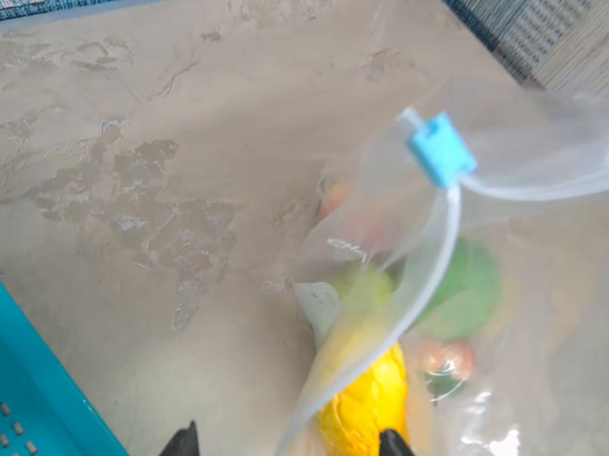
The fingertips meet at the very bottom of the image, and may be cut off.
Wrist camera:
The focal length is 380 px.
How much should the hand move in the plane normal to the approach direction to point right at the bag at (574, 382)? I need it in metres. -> The gripper should go 0.269 m right and 0.184 m down.
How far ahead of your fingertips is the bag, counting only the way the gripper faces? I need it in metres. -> Approximately 0.192 m.
